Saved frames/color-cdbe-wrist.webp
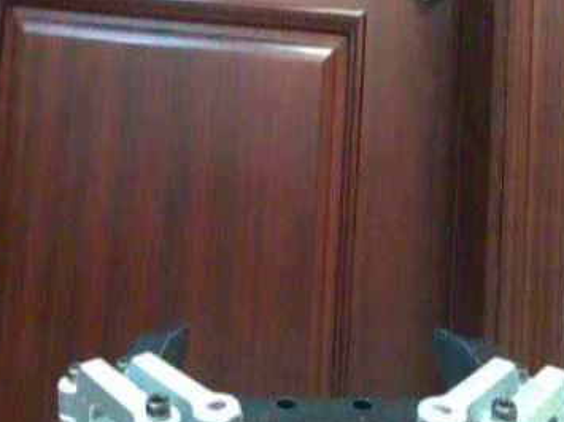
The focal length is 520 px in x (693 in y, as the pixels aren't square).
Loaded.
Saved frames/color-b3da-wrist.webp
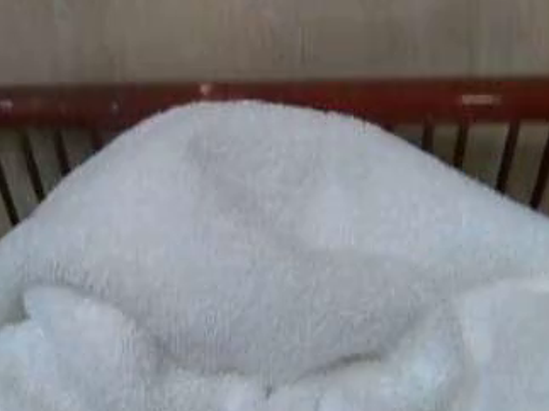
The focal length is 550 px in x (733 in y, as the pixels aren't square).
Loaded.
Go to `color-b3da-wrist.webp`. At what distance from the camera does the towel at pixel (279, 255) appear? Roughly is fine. 0.20 meters
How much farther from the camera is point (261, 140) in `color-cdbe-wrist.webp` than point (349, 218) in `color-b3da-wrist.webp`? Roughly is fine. 0.38 meters
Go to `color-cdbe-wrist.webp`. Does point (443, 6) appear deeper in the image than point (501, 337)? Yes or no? yes
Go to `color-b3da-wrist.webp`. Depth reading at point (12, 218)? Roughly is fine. 0.26 meters
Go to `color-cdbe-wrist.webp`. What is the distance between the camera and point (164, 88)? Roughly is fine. 0.59 meters
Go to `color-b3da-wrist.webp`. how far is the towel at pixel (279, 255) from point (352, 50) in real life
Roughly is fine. 0.09 meters
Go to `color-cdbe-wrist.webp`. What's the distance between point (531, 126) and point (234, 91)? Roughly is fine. 0.31 meters
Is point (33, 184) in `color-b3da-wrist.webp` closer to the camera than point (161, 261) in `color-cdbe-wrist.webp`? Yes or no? yes
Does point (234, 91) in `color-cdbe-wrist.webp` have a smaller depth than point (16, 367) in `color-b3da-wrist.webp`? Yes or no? no
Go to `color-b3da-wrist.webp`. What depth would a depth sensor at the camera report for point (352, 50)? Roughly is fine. 0.24 meters
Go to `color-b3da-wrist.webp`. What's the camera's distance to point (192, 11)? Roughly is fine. 0.23 meters
